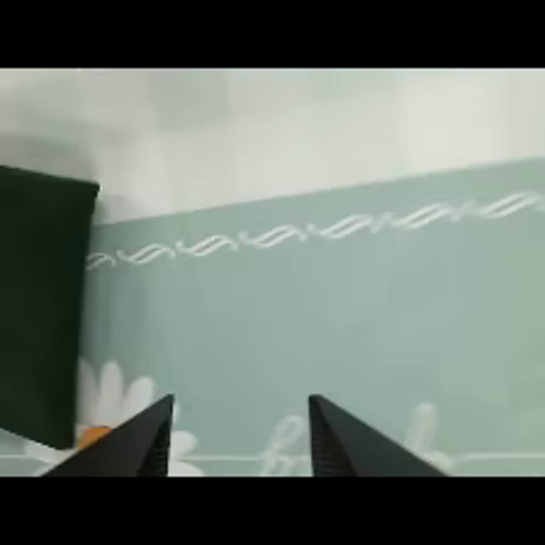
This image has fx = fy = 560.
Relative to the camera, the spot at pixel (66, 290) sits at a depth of 324 mm.
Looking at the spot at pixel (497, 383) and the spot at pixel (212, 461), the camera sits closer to the spot at pixel (497, 383).
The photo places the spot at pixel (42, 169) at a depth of 324 mm.
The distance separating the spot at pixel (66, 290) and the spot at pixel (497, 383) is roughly 234 mm.
